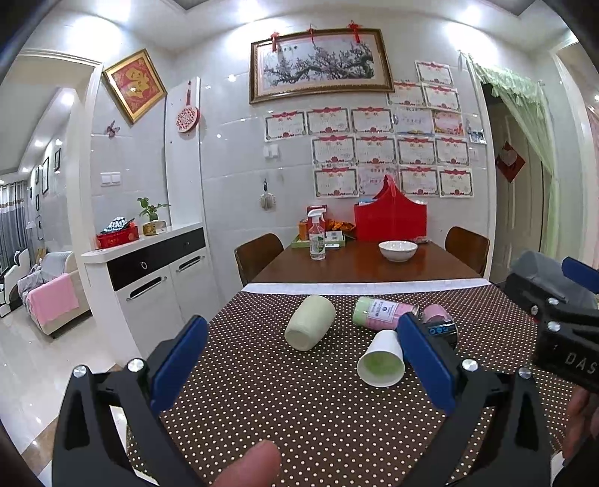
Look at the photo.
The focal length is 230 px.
Question: Determine whether pixel 200,217 is positioned farther from the camera than pixel 376,339. Return a boolean.
Answer: True

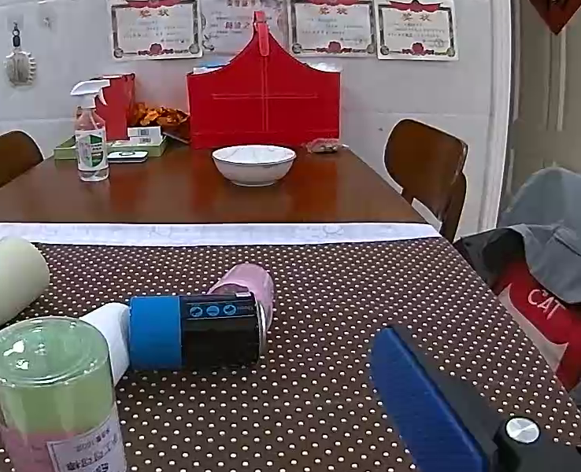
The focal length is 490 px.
Question: Determine whether pixel 228,355 is positioned farther from the camera than pixel 183,42. Return a boolean.
Answer: False

